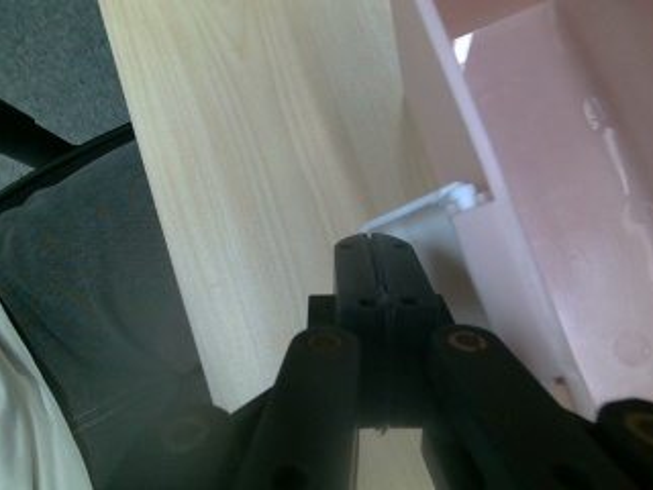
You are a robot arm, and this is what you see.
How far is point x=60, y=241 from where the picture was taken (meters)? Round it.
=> 0.32 m.
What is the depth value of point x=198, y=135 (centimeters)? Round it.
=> 23 cm.
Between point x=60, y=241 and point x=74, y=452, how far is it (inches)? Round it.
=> 6 in.
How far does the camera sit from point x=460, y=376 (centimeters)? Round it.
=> 7 cm.
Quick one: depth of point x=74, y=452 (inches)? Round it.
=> 12 in.
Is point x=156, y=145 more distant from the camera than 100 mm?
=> Yes.
